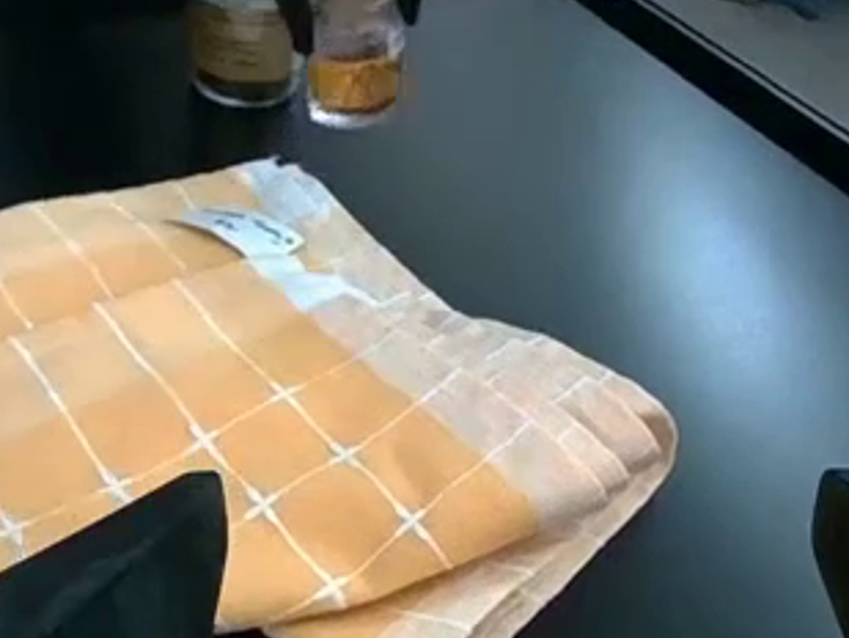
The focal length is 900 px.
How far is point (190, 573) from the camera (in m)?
0.09
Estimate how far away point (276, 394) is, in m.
0.30
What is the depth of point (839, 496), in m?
0.10
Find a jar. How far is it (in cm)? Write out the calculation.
Pixel: (361, 28)
Edges: (314, 41), (402, 41)
Apparent size = 402 - 314 = 88 px
Real size ≈ 3.5 cm
Depth = focal length × real size / apparent size = 900 × 3.5 / 88 = 35.8 cm
